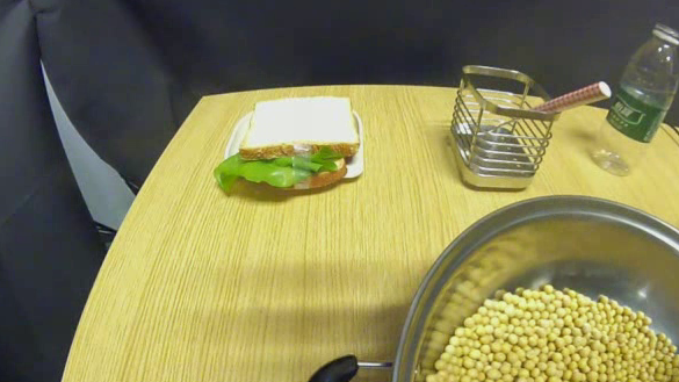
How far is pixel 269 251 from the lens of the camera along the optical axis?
0.952ft

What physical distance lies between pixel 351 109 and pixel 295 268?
0.696 feet

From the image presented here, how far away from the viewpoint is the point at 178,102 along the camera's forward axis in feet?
2.106

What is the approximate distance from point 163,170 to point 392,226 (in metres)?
0.268

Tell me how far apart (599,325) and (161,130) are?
2.378 ft

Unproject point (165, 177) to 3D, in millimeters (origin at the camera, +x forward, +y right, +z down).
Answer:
(382, -192, -25)

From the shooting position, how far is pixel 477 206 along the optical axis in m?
0.328

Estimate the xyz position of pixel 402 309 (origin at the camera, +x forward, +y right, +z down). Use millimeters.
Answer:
(245, 44, 93)

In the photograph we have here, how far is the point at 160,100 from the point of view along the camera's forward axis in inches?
23.67

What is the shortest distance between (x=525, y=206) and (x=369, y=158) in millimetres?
208

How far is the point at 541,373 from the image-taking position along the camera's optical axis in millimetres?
179

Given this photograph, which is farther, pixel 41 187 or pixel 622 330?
pixel 41 187

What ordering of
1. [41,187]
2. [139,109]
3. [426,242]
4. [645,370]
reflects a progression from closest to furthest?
[645,370]
[426,242]
[41,187]
[139,109]

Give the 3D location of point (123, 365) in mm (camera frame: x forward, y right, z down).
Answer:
(206, -159, 132)

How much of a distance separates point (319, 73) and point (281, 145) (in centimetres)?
31.8

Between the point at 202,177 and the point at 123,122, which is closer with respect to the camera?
the point at 202,177

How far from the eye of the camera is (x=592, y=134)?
437mm

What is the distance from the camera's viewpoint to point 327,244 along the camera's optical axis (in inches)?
11.61

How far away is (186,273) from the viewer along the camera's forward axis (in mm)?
274

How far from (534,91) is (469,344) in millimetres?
293

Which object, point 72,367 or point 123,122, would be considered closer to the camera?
point 72,367

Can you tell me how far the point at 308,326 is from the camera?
0.769 ft

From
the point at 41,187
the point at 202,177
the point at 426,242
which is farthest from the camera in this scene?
the point at 41,187
